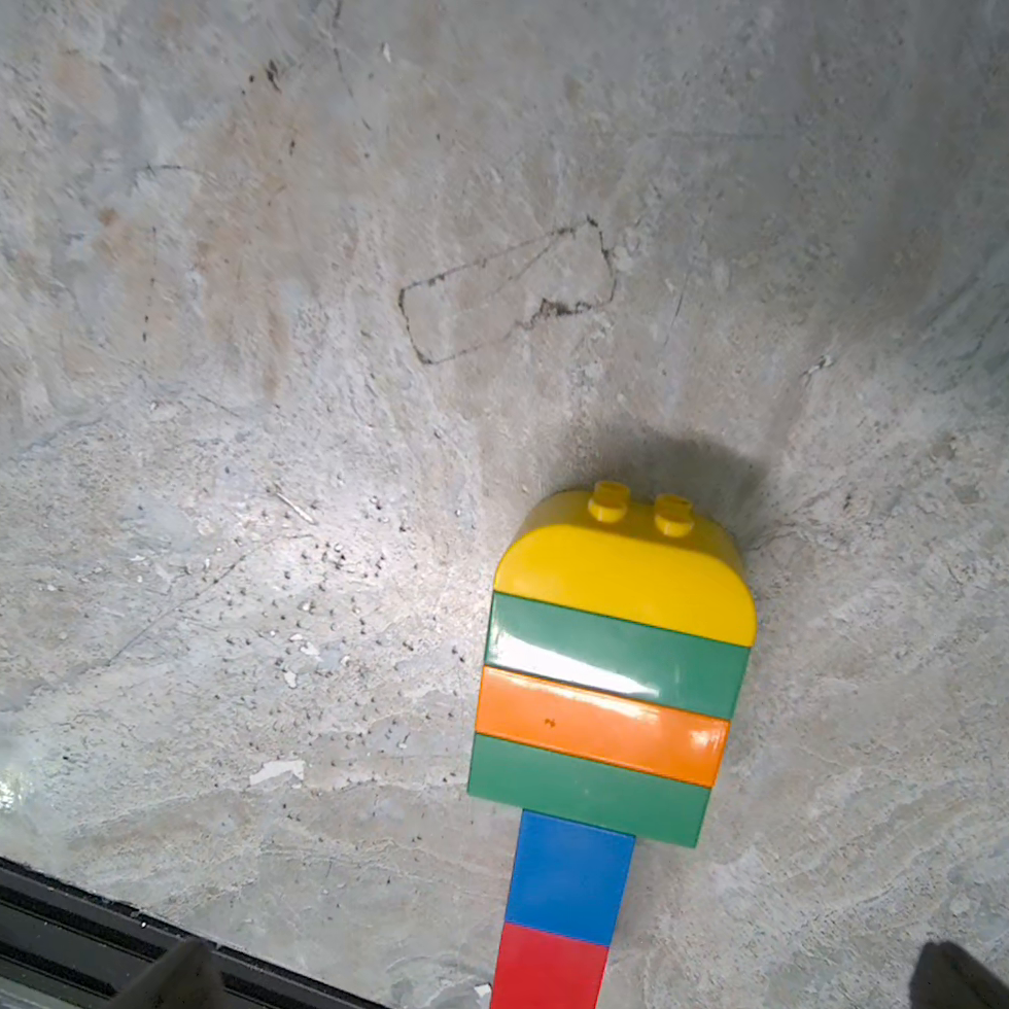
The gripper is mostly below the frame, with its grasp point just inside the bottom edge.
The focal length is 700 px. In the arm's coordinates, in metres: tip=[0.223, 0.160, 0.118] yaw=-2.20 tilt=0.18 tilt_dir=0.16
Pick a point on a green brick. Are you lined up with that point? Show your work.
Green brick: at (617, 657)
Where the gripper would land: (603, 689)
Offset right in the picture ~ 0.004 m
Offset up in the picture ~ 0.009 m
Picture right, in the arm's axes = (cos(yaw), sin(yaw)) = (cos(-2.20), sin(-2.20)) = (-0.589, -0.808)
Picture up, in the arm's axes = (-sin(yaw), cos(yaw)) = (0.808, -0.589)
Move = offset right * picture right + offset up * picture up = 0.004 * (-0.589, -0.808) + 0.009 * (0.808, -0.589) = (0.005, -0.009) m
Target = tip + move = (0.223, 0.160) + (0.005, -0.009) = (0.228, 0.151) m
Distance to move = sqrt(0.005**2 + (-0.009)**2) = 0.010 m
Lined up (within 0.02 m)? 0.010 < 0.02, so yes
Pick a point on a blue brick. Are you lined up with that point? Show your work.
Blue brick: at (569, 871)
Where the gripper would land: (603, 689)
Offset right in the picture ~ -0.008 m
Offset up in the picture ~ -0.054 m
Picture right, in the arm's axes = (cos(yaw), sin(yaw)) = (cos(-2.20), sin(-2.20)) = (-0.589, -0.808)
Picture up, in the arm's axes = (-sin(yaw), cos(yaw)) = (0.808, -0.589)
Move = offset right * picture right + offset up * picture up = -0.008 * (-0.589, -0.808) + (-0.054) * (0.808, -0.589) = (-0.039, 0.038) m
Target = tip + move = (0.223, 0.160) + (-0.039, 0.038) = (0.184, 0.198) m
Distance to move = sqrt((-0.039)**2 + 0.038**2) = 0.054 m
Lined up (within 0.02 m)? 0.054 >= 0.02, so no
